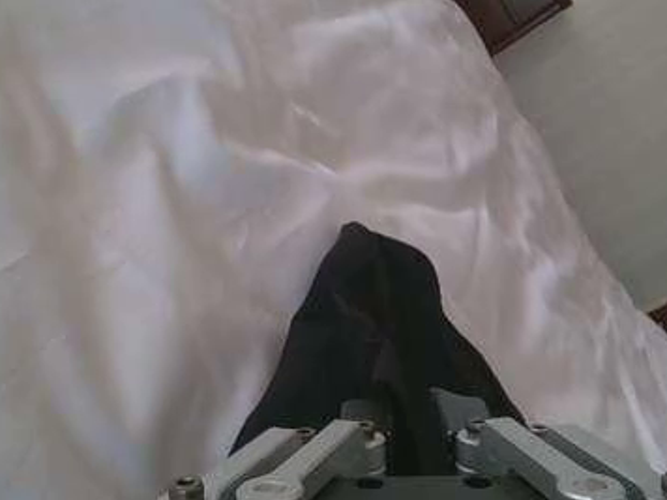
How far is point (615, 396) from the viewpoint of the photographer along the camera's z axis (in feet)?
2.57

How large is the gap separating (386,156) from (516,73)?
3.03 m

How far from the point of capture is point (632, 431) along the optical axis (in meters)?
0.78

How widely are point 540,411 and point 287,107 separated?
29.4cm

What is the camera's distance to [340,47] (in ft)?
1.89

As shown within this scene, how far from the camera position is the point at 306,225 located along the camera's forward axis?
0.34 meters

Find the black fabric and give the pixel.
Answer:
[362,319]

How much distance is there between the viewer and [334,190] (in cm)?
38.1

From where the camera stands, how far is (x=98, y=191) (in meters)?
0.25

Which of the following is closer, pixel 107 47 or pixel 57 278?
pixel 57 278

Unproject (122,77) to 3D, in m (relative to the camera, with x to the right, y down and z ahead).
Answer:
(-0.080, -0.066, 0.285)

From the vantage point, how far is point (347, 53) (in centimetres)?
58.4

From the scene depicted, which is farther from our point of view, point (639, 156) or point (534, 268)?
point (639, 156)

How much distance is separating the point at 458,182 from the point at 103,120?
1.401 ft

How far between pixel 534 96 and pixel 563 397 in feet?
9.89

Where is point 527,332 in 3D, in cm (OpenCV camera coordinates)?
(16.1, 6.8, 60.5)

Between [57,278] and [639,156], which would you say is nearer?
[57,278]

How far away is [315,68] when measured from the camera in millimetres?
513
